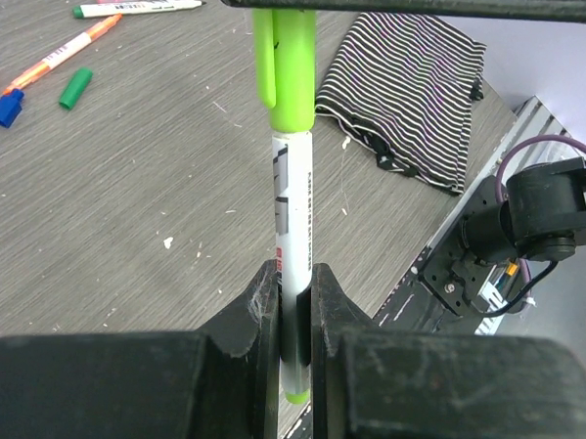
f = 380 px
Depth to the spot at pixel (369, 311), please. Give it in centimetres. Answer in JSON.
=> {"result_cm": 39.0}
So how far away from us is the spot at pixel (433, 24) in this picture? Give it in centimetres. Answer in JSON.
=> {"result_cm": 56.2}
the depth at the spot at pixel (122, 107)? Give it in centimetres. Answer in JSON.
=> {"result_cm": 36.0}
